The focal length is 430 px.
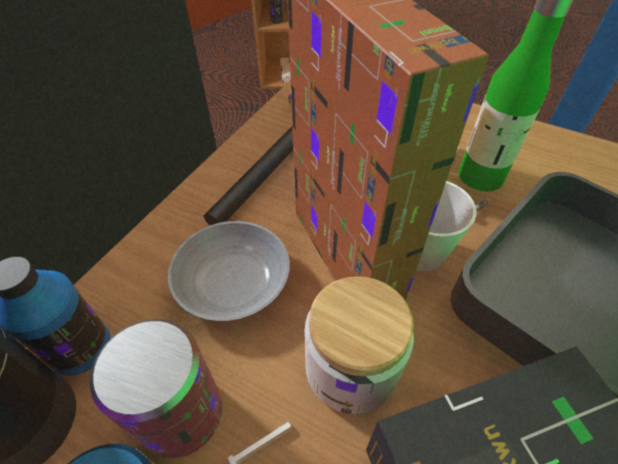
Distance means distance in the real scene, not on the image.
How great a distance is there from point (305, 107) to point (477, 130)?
246 millimetres

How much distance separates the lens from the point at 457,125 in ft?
0.867

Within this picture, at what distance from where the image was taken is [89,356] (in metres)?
0.392

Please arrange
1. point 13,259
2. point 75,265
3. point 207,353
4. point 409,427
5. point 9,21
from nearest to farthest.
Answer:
point 409,427
point 13,259
point 207,353
point 9,21
point 75,265

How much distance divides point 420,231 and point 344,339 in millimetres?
106

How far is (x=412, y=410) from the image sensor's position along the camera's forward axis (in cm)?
29.7

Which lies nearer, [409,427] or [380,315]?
[409,427]

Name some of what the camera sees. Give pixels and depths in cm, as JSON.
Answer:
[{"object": "jar", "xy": [357, 343], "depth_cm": 31.5}, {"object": "hex key", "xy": [252, 450], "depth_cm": 35.1}, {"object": "bottle", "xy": [47, 315], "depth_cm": 33.5}, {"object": "box", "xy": [374, 122], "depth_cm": 27.0}]

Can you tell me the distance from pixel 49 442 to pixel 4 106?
49.6cm

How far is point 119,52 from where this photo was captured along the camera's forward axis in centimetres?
74.9

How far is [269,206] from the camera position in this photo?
0.538 m

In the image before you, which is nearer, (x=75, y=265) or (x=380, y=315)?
(x=380, y=315)

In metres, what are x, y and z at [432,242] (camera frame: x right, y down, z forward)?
(0.122, 0.010, 0.418)

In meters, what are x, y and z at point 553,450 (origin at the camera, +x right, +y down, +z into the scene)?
(0.163, 0.145, 0.280)

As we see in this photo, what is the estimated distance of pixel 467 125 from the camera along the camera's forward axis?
64.5cm

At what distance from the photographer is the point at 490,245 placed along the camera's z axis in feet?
1.468

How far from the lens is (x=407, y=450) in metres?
0.281

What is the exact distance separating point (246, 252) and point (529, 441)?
12.60 inches
